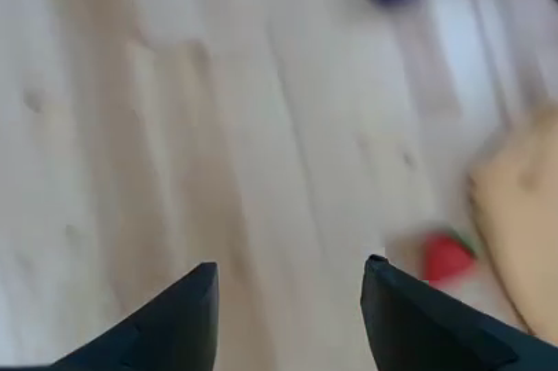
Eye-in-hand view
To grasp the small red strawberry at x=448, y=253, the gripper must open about 3.1 cm.
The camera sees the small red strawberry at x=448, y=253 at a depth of 27.2 cm.
